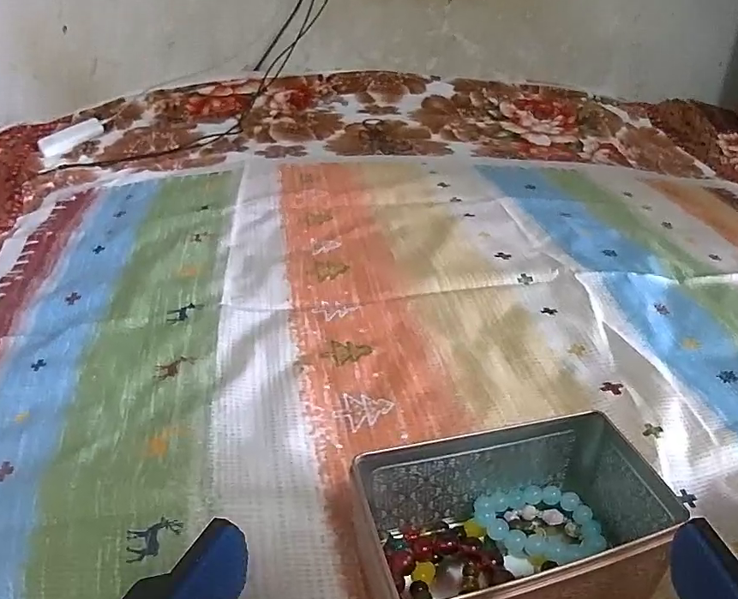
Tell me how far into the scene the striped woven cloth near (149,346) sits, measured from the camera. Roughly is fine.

0.42 m

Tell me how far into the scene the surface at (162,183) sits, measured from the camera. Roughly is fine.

0.76 m

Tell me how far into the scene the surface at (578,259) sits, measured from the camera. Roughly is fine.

0.56 m

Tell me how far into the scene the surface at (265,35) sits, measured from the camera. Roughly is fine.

1.05 m

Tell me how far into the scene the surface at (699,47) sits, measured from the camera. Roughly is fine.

1.15 m

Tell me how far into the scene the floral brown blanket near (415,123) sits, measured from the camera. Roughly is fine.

1.01 m

